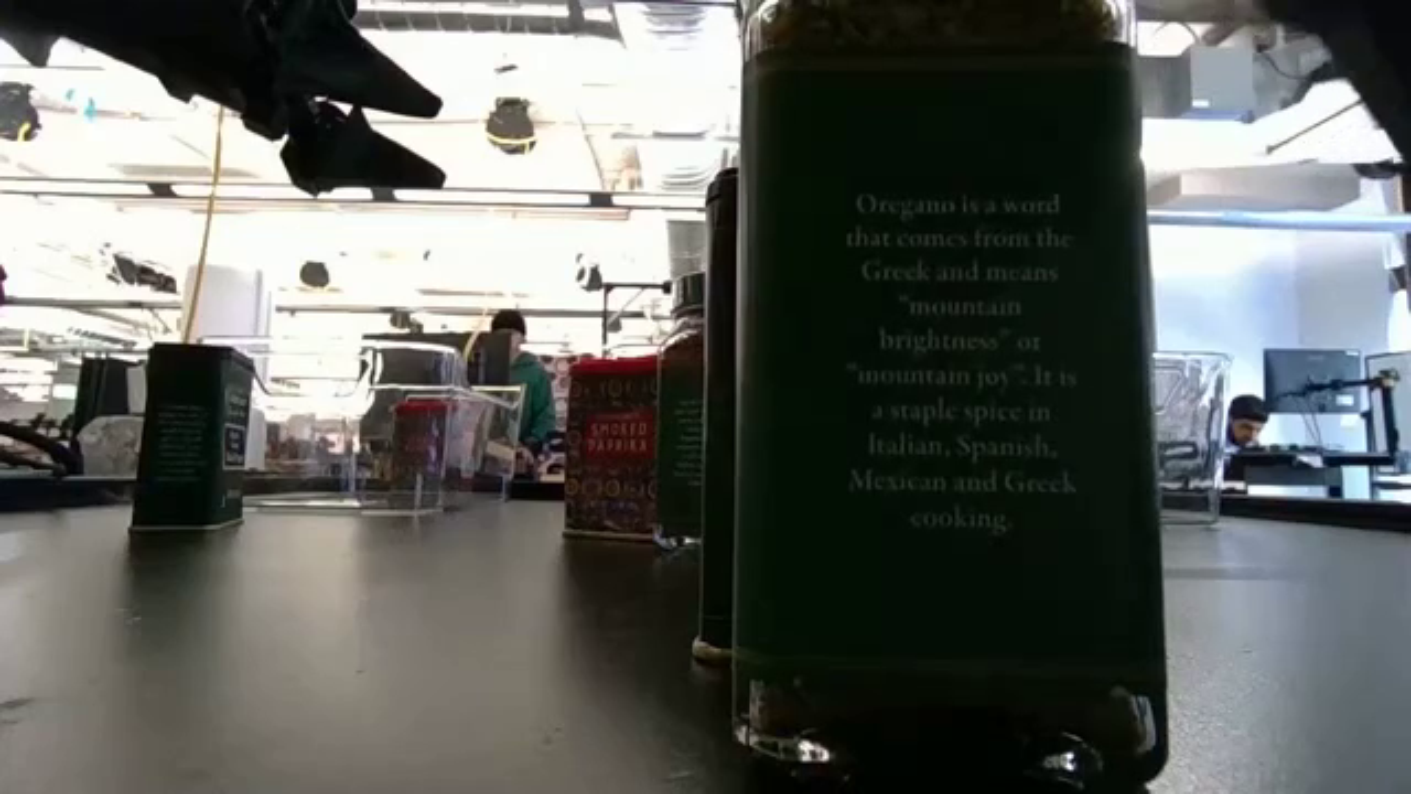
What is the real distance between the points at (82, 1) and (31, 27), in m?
0.038
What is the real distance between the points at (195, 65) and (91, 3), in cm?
5.0
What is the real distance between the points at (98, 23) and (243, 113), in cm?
7.1
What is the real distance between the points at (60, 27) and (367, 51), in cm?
16.1
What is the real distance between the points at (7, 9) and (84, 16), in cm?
3.4
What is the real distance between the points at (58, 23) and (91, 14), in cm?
2.3
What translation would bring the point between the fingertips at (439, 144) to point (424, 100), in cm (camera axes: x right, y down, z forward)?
0.7, -0.9, -4.2
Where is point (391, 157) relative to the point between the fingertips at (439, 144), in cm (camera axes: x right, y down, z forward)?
-4.2, -0.2, 2.9
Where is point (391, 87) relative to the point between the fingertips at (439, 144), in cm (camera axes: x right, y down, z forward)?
-0.7, -1.2, -5.2
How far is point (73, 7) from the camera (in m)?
0.365
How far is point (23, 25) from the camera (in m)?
0.368
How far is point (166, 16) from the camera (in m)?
0.369
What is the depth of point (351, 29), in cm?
36.9
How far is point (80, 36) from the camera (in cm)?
37.8
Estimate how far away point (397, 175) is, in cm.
45.7
